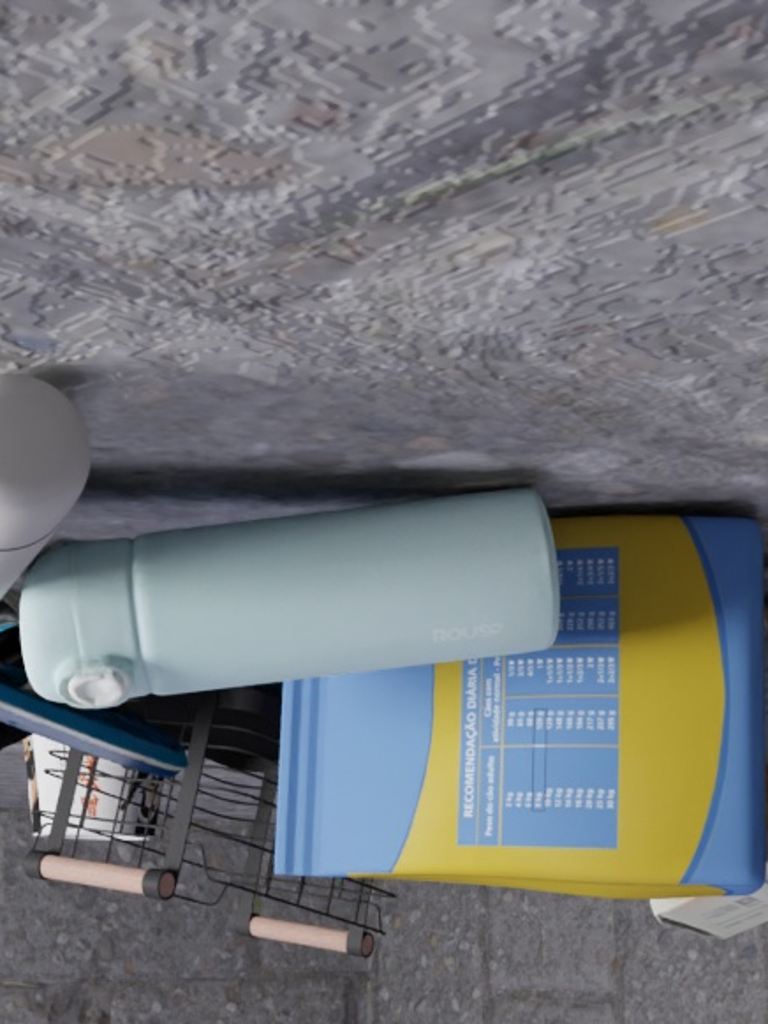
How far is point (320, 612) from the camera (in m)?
0.607
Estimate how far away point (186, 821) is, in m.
0.987
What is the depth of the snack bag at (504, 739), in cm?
70.5
